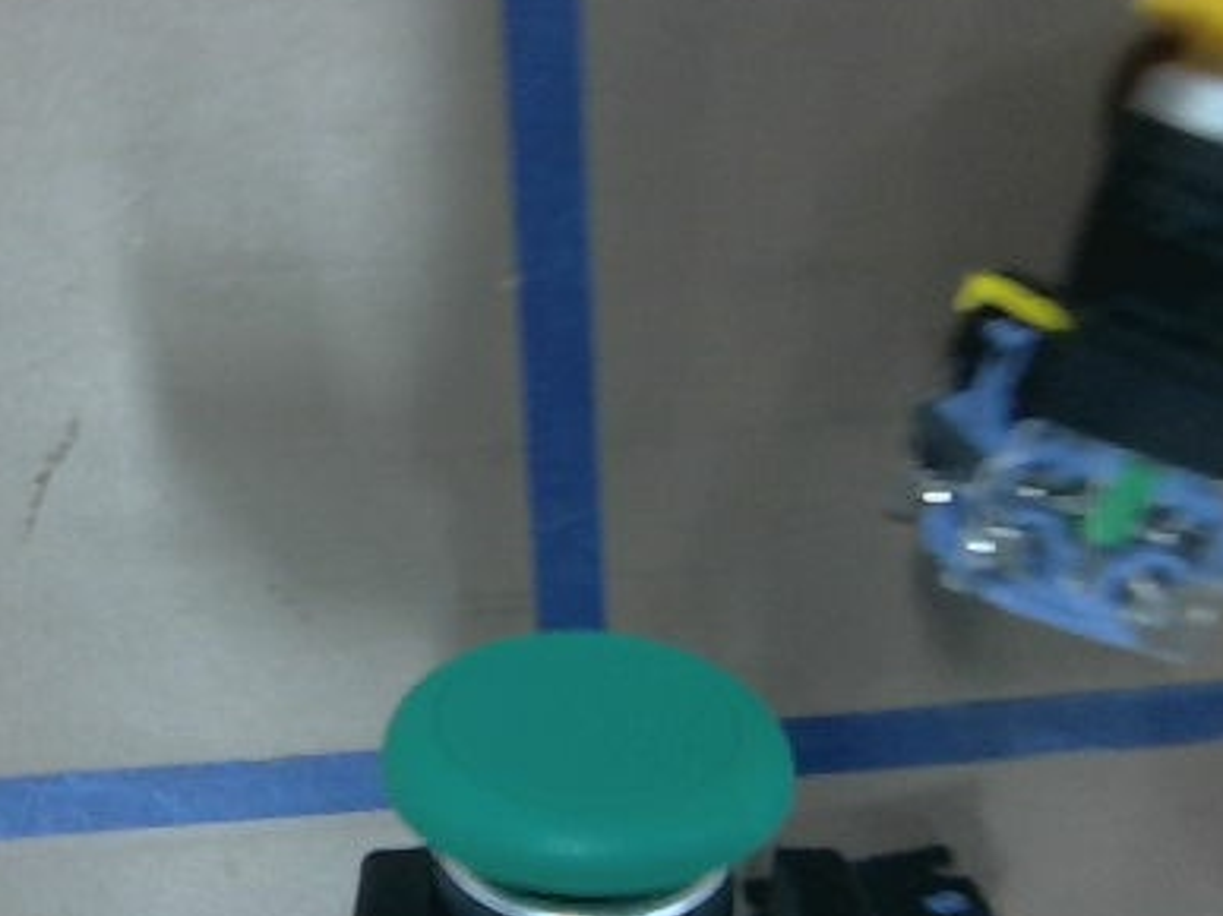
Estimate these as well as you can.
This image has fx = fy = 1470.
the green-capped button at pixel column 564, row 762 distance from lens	13.5 cm
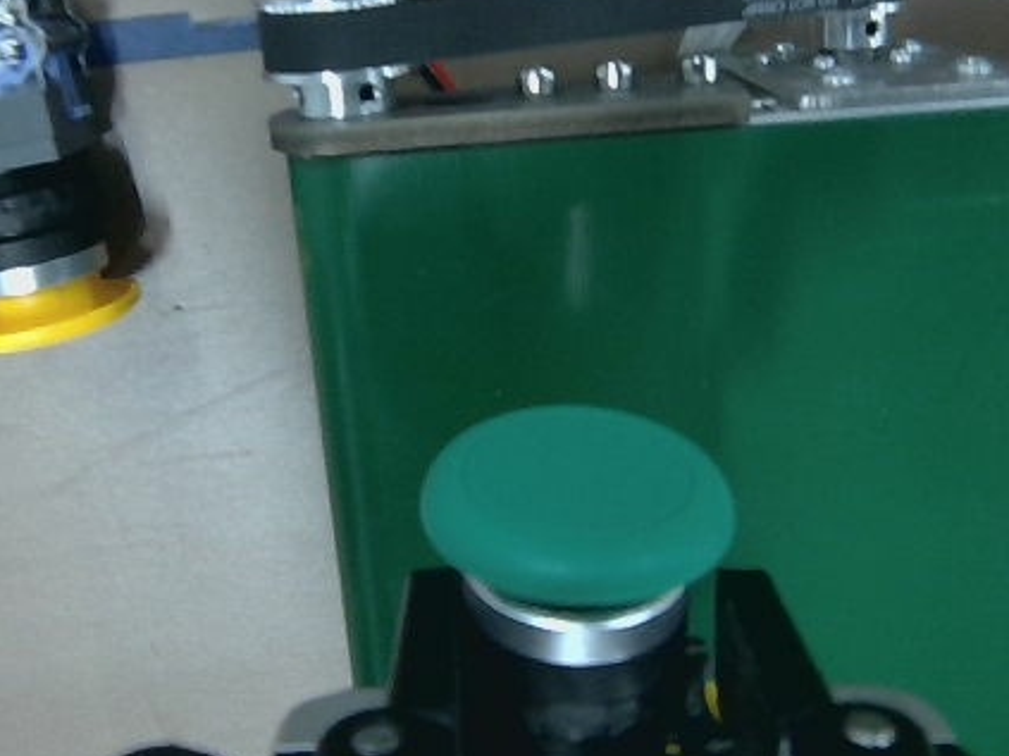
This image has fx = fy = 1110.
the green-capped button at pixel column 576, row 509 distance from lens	13.4 cm
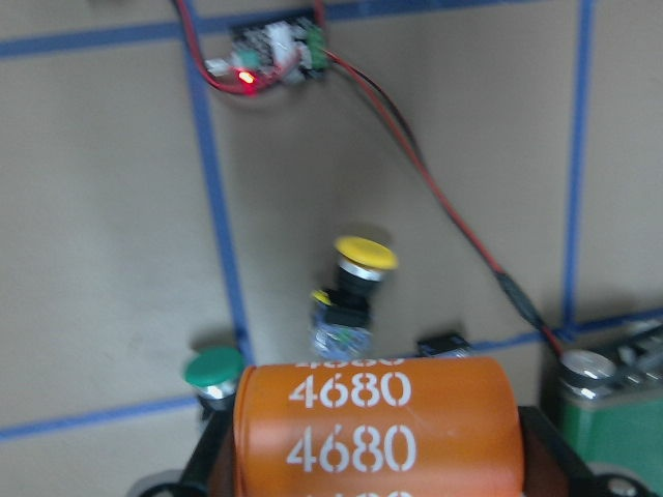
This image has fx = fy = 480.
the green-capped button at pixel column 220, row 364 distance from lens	30.7 cm
